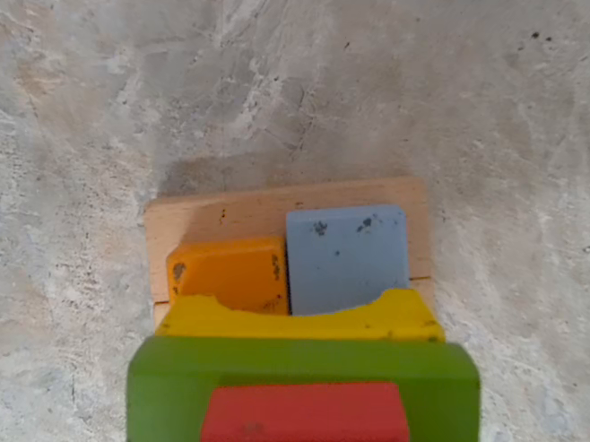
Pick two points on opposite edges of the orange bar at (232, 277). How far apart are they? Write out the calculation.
Physical span ≈ 2.9 cm
Edge pixels: (168, 280), (286, 275)
Span in the image = sqrt((286 - 168)^2 + (280 - 275)^2) = 118 px
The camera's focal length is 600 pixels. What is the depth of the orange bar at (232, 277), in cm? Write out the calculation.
Distance from the camera = focal length * physical span / span in the image = 600 * 2.9 / 118 = 14.7 cm
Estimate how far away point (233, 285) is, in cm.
14.7
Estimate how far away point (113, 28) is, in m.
0.171
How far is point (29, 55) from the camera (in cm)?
17.1
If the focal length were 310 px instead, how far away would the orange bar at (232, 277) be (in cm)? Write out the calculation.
Distance from the camera = focal length * physical span / span in the image = 310 * 2.9 / 118 = 7.6 cm
